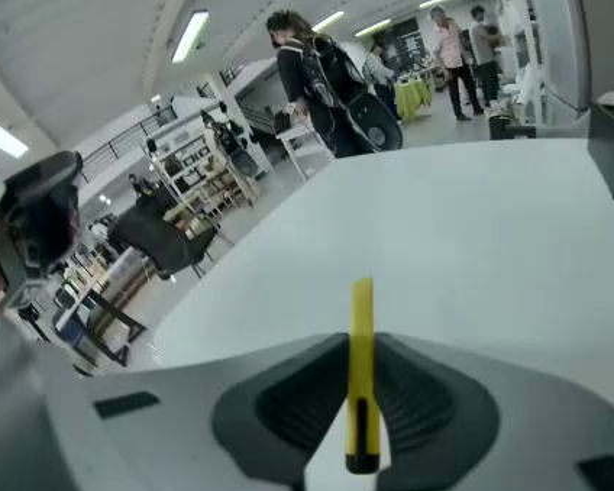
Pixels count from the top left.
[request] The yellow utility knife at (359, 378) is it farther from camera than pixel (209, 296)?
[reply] no
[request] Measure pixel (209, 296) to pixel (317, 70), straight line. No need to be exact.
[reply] roughly 50 inches
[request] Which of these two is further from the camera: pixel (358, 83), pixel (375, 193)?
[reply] pixel (358, 83)
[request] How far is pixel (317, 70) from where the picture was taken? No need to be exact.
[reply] roughly 41 inches
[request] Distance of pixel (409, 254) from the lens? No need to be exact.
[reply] roughly 9 inches
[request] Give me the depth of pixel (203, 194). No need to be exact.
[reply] roughly 151 inches
